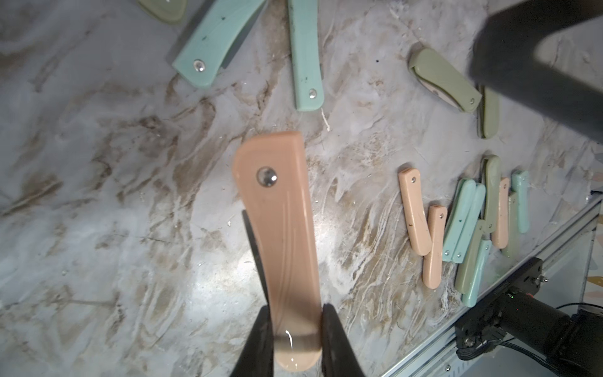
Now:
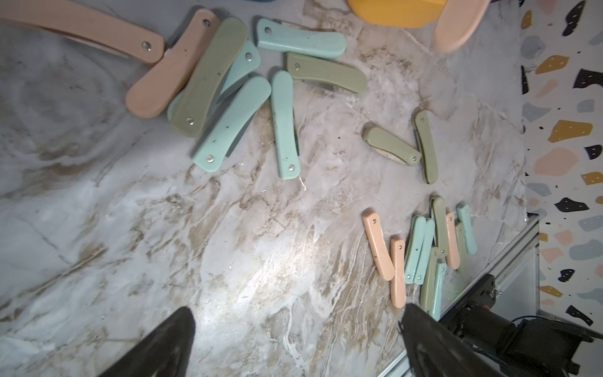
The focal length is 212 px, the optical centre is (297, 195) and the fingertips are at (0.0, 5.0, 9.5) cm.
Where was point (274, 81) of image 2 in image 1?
out of view
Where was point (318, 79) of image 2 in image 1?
out of view
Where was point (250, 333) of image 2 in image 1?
[253, 305]
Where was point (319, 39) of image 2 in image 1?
out of view
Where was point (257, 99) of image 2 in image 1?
out of view
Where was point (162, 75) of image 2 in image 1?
out of view
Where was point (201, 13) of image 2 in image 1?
out of view
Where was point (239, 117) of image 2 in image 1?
[240, 5]
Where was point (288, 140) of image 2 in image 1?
[309, 53]
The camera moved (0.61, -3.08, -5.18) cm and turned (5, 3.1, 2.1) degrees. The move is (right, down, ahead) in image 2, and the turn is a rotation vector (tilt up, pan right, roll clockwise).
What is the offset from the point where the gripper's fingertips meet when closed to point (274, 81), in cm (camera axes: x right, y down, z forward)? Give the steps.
Same point in image 1: out of view, so can't triangulate
Depth by eye ≈ 19.8 cm
Right of the camera ≈ -2.1 cm
Down from the camera ≈ -10.0 cm
From the fingertips = (right, down, depth) - fingertips = (-2.1, -10.0, 19.8) - (0.0, 5.0, 9.5) = (-2.1, -15.0, 10.3) cm
Between the fingers? no
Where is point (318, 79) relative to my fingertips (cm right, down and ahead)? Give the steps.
Same point in image 1: out of view, so can't triangulate
Depth by eye ≈ 21.7 cm
Right of the camera ≈ 2.1 cm
Down from the camera ≈ -11.1 cm
From the fingertips = (right, down, depth) - fingertips = (2.1, -11.1, 21.7) - (0.0, 5.0, 9.5) = (2.1, -16.1, 12.2) cm
Between the fingers? no
